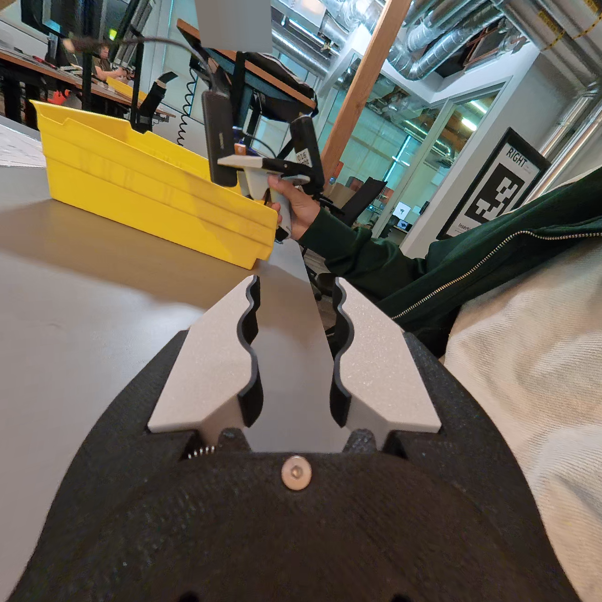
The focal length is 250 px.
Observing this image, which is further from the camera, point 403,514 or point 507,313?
point 507,313

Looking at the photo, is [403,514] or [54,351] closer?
[403,514]

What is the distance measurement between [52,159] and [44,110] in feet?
0.158

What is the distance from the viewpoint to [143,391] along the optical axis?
70mm

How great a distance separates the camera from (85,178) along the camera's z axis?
306 mm

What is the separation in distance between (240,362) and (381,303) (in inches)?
13.80

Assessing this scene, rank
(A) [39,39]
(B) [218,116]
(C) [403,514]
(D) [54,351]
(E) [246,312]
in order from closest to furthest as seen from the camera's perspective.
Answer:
(C) [403,514] < (E) [246,312] < (D) [54,351] < (B) [218,116] < (A) [39,39]

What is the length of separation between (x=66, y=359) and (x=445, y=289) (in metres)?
0.375

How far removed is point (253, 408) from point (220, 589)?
0.122 feet

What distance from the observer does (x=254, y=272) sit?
0.402 m

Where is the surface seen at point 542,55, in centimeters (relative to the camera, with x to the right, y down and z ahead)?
(210.5, -214.1, 219.8)

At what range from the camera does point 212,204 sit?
0.334 metres

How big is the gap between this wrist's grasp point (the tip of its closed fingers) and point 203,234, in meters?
0.261

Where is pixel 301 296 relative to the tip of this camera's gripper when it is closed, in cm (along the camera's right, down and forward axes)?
(0.1, 0.7, 25.1)

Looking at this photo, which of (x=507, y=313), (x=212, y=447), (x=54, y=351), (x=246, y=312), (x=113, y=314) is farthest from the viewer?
(x=507, y=313)

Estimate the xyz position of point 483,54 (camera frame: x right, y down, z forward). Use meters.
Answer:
(2.099, -2.834, 2.902)

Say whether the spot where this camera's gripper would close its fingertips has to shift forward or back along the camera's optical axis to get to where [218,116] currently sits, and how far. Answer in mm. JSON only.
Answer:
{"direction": "forward", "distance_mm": 200}

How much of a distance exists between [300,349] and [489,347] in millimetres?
202

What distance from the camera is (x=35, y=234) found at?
0.251m

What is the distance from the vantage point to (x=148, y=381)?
7.3 centimetres

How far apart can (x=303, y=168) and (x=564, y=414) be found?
42.6 cm

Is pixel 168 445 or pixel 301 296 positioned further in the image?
pixel 301 296

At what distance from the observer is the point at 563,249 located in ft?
0.859

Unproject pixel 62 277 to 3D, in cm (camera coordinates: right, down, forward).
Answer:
(-20.9, -2.1, 22.1)

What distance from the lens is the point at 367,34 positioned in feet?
10.518

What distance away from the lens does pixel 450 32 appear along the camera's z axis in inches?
104.76

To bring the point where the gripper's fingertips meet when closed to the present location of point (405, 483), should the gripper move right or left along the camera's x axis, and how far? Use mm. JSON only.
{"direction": "right", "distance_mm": 20}
